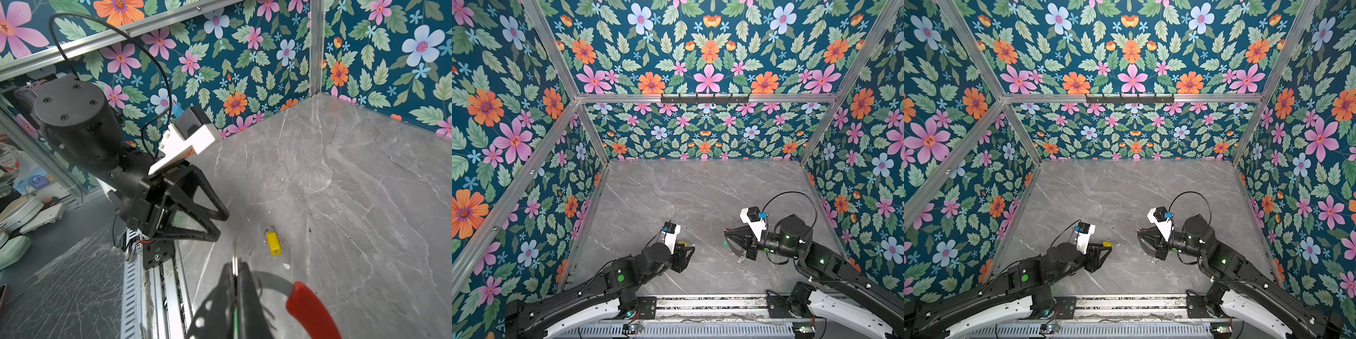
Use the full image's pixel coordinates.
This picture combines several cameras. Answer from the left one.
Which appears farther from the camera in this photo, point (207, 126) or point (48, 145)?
point (48, 145)

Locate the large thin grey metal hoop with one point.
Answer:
[273, 281]

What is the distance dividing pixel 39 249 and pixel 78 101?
603 millimetres

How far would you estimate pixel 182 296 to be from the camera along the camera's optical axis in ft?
1.238

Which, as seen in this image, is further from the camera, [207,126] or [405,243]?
[405,243]

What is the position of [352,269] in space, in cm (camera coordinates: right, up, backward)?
(22.0, -16.3, -32.6)

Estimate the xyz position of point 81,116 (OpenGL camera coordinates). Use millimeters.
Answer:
(-132, 46, -180)

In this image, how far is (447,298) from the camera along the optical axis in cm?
26.6

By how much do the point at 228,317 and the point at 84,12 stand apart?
2.298 ft

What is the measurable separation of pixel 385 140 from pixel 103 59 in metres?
0.824

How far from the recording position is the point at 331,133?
58.8cm

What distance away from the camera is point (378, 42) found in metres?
0.540

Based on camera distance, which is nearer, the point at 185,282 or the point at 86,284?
the point at 185,282

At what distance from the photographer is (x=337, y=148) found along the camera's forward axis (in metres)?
0.536

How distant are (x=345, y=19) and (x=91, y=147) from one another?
80.9cm

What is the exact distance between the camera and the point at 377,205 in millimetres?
390

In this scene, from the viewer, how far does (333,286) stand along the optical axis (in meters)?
0.318

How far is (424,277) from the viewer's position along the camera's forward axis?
29.0cm
